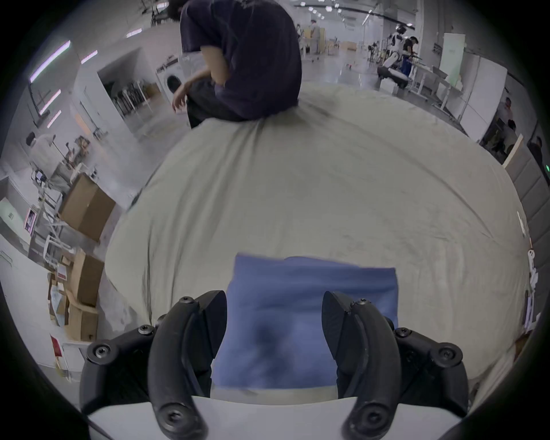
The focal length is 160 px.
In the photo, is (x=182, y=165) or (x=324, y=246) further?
(x=182, y=165)

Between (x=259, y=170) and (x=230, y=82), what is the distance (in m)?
0.282

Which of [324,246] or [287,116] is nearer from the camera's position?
[324,246]

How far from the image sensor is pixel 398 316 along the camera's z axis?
0.182 meters

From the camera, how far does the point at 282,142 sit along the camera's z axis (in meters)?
0.390

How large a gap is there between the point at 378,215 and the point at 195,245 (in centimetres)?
34.6

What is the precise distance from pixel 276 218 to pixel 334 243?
0.109 meters

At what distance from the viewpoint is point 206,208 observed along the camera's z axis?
31.1 centimetres

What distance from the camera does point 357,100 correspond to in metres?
0.484

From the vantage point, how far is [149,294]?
237 mm

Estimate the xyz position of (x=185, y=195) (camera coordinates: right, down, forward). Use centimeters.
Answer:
(-20.5, -5.7, 33.5)

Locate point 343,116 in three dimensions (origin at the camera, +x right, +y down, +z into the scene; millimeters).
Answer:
(217, -333, 425)

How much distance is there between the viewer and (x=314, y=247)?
0.846 feet

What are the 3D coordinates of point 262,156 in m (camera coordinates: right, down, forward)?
(-0.030, -0.154, 0.372)

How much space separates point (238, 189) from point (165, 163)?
0.320 metres

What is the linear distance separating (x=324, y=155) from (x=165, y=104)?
133.36 inches

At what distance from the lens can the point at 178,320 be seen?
0.061 m

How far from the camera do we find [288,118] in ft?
1.464

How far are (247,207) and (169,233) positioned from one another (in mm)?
176

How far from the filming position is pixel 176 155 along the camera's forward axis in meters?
0.435

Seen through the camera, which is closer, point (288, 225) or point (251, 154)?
point (288, 225)

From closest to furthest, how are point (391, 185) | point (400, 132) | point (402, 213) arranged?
1. point (402, 213)
2. point (391, 185)
3. point (400, 132)

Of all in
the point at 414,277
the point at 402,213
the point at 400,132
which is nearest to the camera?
the point at 414,277
